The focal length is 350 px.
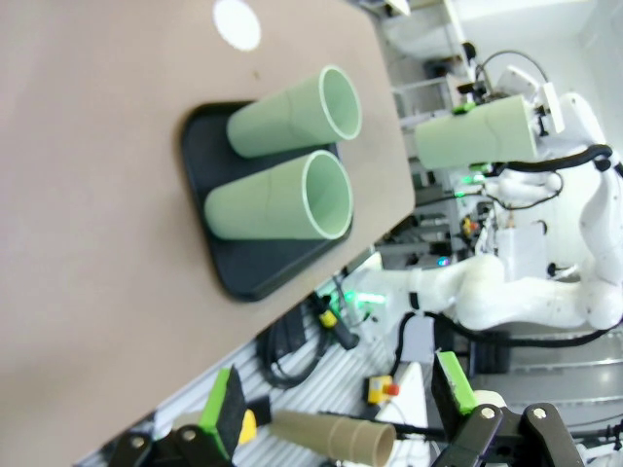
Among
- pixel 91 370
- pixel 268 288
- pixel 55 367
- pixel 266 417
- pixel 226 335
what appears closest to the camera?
pixel 55 367

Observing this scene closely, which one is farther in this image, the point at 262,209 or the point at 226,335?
the point at 226,335

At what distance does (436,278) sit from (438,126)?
485 mm

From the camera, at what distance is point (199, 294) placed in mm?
398

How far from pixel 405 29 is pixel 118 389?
3957mm

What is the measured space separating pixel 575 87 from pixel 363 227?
425.4 cm

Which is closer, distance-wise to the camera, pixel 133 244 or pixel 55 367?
pixel 55 367

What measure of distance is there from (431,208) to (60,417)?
236.5 centimetres

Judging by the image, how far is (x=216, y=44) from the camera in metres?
0.43

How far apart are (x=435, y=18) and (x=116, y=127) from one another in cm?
378.4

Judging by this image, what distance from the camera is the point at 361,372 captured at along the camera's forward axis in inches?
38.66

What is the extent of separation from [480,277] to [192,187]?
666 millimetres

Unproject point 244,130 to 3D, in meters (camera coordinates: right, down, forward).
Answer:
(-0.083, -0.135, 0.421)

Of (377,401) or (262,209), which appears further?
(377,401)

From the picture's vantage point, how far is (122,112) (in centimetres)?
32.5

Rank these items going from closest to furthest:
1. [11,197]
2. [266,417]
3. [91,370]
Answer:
[11,197], [91,370], [266,417]

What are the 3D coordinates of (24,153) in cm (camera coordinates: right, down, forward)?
(-26.2, -7.9, 23.9)

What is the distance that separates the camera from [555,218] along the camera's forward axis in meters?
3.47

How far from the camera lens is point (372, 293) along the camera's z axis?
3.032ft

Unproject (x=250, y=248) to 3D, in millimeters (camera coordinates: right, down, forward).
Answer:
(-82, 12, 471)

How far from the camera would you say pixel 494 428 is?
81 millimetres

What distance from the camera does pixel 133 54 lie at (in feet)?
1.09

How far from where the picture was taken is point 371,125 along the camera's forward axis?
2.658 feet
